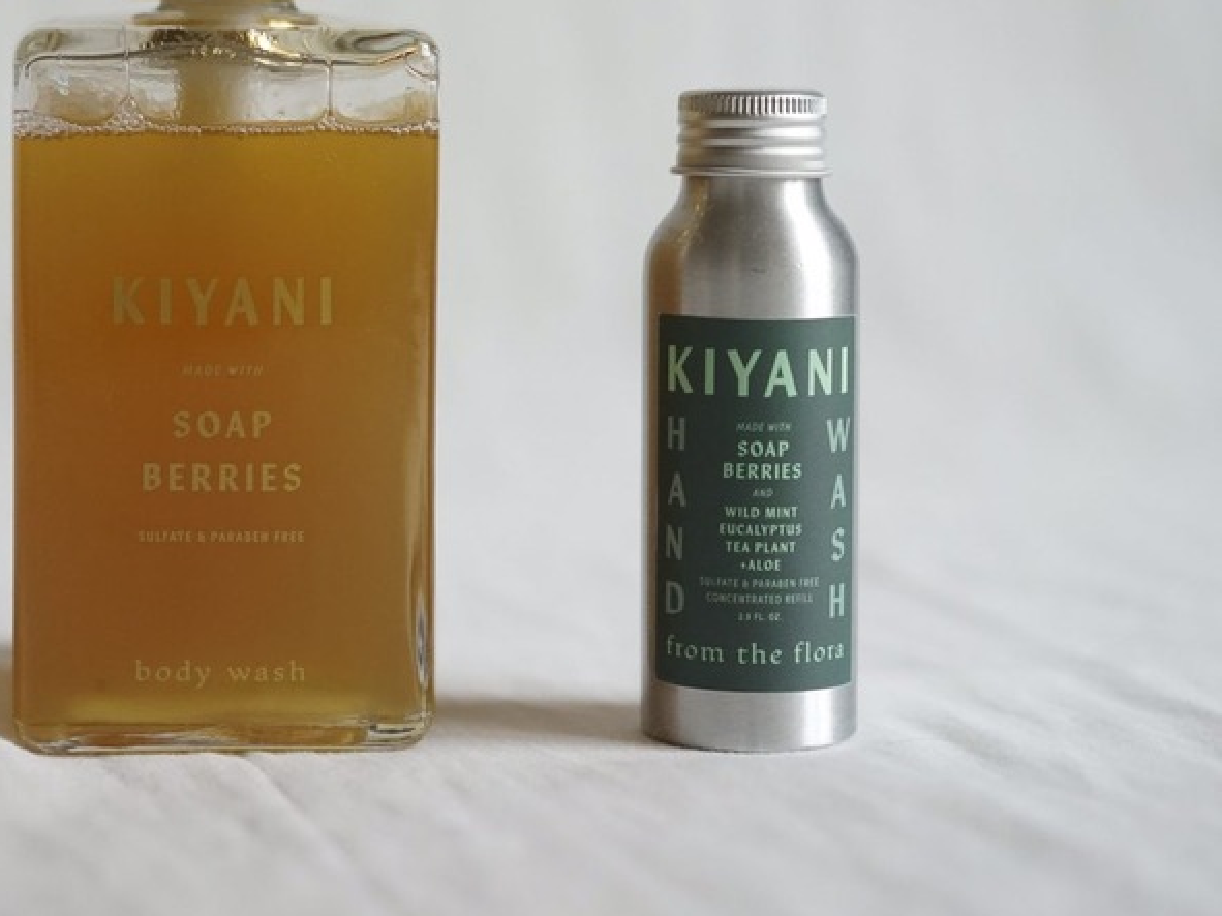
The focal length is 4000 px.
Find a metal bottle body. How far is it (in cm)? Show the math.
Location: (741, 282)
Endpoints: (732, 749), (749, 174)
Size in the image = √((749 − 732)² + (749 − 174)²) = 575 px
Physical size ≈ 10.1 cm
Distance = focal length × physical size ÷ size in the image = 4000 × 10.1 ÷ 575 = 70.3 cm
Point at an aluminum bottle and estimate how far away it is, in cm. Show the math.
Location: (753, 439)
Endpoints: (747, 749), (753, 92)
Size in the image = √((753 − 747)² + (749 − 92)²) = 657 px
Physical size ≈ 11.5 cm
Distance = focal length × physical size ÷ size in the image = 4000 × 11.5 ÷ 657 = 70.0 cm
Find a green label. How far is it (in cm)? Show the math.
Location: (755, 503)
Endpoints: (751, 689), (755, 321)
Size in the image = √((755 − 751)² + (689 − 321)²) = 368 px
Physical size ≈ 6.4 cm
Distance = focal length × physical size ÷ size in the image = 4000 × 6.4 ÷ 368 = 69.6 cm
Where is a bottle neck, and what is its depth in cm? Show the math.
Location: (753, 191)
Endpoints: (681, 187), (823, 193)
Size in the image = √((823 − 681)² + (193 − 187)²) = 142 px
Physical size ≈ 2.5 cm
Distance = focal length × physical size ÷ size in the image = 4000 × 2.5 ÷ 142 = 70.4 cm
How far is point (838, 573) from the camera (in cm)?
70.4
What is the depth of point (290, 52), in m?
0.697
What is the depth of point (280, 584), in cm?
70.3
